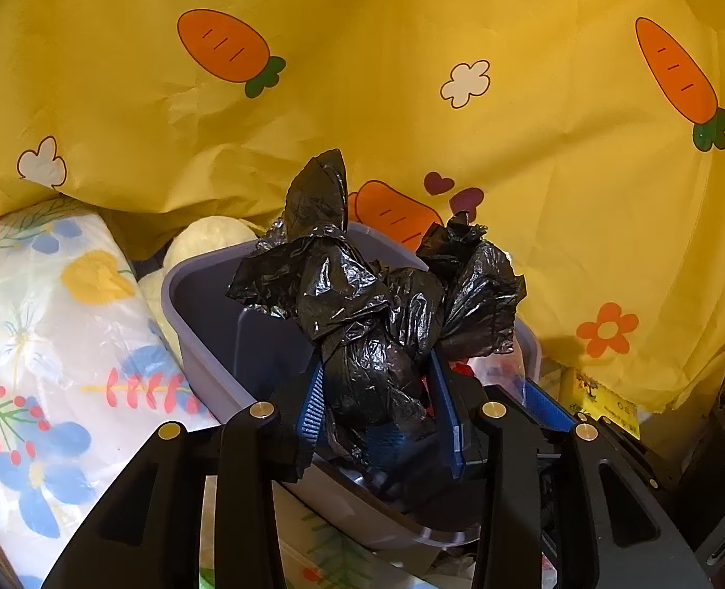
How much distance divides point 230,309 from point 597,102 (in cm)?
41.5

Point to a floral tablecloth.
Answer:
[45,333]

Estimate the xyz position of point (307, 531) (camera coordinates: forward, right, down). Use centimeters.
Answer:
(14.7, -3.5, 14.1)

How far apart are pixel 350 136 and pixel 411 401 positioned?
0.40 meters

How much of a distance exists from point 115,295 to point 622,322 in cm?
54.4

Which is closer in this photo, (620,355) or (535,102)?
(535,102)

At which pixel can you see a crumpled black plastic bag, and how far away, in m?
(372,306), 0.105 m

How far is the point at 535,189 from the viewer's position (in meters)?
0.31

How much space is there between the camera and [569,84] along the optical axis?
0.23 m

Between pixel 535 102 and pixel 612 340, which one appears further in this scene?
pixel 612 340

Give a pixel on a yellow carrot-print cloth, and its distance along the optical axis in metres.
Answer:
(435, 73), 0.308 metres

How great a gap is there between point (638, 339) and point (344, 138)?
0.49 meters

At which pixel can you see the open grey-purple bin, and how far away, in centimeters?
(195, 317), 20.3 centimeters

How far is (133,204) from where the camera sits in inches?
12.00

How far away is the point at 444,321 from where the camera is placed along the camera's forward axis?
11.2cm

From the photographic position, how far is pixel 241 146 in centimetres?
39.3

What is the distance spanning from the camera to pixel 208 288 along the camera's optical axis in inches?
8.08

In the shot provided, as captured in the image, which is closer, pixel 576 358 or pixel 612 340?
pixel 612 340

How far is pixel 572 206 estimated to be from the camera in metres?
0.29

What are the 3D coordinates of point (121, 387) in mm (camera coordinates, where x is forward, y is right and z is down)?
(168, -169, 68)

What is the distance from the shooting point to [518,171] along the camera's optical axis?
313 mm
